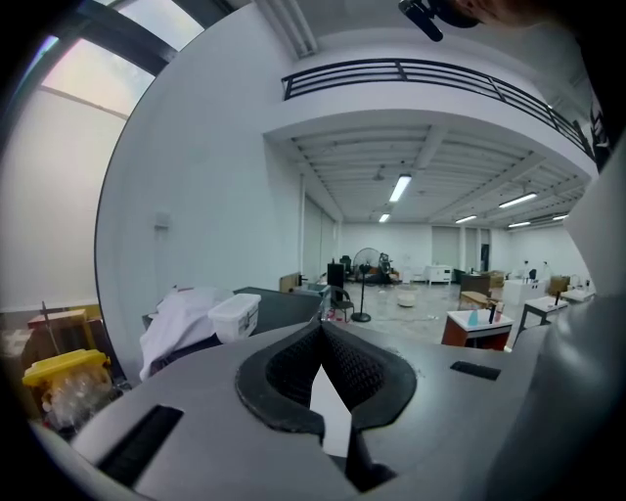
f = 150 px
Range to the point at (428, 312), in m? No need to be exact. 2.84 m
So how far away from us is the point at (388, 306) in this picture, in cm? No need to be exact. 338 cm
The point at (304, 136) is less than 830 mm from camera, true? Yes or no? no
